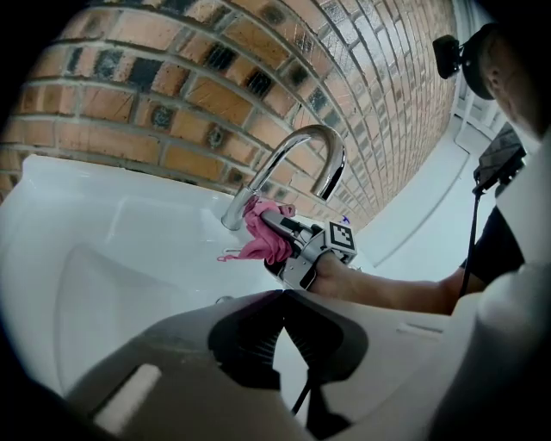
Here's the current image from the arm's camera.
Q: Any bunched pink cloth in view? True or false?
A: true
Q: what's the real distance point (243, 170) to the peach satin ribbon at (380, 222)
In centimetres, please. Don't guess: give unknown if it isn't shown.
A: unknown
Q: How far is point (325, 279) from where the picture was taken, in centimetres?
A: 18.9 centimeters
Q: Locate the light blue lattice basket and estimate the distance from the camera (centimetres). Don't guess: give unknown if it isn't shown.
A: unknown
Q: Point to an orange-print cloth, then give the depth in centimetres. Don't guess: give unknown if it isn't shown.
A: unknown
Q: Locate the curved chrome faucet with one point. Don't guess: give unknown if it isn't shown.
A: (280, 154)
